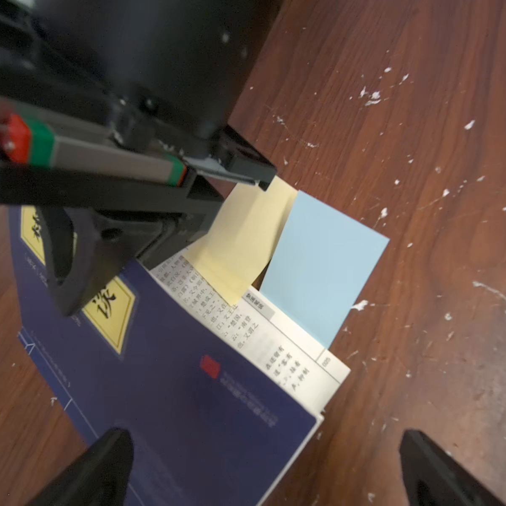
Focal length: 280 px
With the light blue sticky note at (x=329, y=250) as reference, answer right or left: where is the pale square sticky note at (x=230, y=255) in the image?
left
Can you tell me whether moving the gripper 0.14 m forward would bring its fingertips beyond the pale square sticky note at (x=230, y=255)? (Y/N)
Y
